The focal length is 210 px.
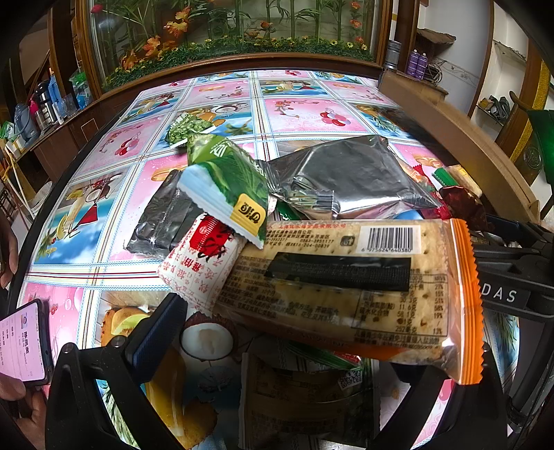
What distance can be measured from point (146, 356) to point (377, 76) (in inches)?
64.47

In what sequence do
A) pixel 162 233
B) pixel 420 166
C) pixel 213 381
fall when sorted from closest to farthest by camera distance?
pixel 213 381 → pixel 162 233 → pixel 420 166

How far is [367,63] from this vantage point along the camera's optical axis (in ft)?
3.09

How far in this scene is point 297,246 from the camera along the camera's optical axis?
99mm

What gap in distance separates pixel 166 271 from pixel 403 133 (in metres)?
0.33

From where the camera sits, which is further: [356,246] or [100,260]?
[100,260]

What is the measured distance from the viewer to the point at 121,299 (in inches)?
4.38

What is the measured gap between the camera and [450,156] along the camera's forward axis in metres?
0.23

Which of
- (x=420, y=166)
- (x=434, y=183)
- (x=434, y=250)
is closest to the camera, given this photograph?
(x=434, y=250)

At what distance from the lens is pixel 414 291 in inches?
2.38

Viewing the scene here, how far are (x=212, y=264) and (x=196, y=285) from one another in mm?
12

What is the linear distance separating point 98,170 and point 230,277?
262 millimetres

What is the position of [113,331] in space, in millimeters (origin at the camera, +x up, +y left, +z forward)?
(-64, 106, 97)

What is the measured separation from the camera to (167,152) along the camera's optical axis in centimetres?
20.8

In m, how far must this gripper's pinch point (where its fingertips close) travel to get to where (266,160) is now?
0.12

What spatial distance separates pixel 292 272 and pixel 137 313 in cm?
10.1

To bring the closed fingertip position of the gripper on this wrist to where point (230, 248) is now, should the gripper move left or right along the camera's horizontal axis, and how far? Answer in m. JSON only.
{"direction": "left", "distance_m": 0.021}

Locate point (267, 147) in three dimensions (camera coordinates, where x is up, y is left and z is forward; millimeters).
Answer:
(87, 8, 205)

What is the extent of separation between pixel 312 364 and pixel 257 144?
0.20m

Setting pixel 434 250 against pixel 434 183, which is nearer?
pixel 434 250

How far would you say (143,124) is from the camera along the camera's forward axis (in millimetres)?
274

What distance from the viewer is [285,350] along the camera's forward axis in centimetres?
9.8

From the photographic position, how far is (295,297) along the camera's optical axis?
0.269ft

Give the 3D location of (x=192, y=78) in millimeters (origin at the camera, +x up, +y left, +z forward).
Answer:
(405, 218, 417)

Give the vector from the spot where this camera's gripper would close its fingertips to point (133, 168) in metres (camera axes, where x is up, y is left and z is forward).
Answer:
(0.109, 0.162, 0.065)

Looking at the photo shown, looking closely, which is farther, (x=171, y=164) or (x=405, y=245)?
(x=171, y=164)

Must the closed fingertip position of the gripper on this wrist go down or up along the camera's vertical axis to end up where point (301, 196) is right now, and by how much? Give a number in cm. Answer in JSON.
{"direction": "up", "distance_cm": 5.4}
